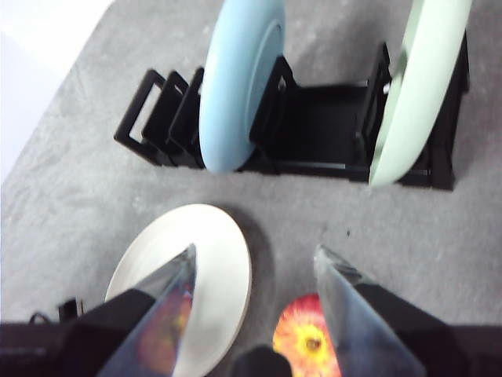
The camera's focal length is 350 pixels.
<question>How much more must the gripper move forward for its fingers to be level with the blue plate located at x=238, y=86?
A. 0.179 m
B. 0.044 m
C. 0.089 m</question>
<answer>A</answer>
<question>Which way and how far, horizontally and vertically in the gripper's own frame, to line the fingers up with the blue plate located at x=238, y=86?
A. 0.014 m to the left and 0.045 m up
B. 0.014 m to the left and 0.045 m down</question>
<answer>A</answer>
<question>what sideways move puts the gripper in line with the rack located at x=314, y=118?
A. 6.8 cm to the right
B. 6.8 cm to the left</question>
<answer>A</answer>
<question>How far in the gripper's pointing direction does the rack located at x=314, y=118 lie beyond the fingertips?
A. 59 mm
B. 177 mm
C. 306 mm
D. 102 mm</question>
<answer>C</answer>
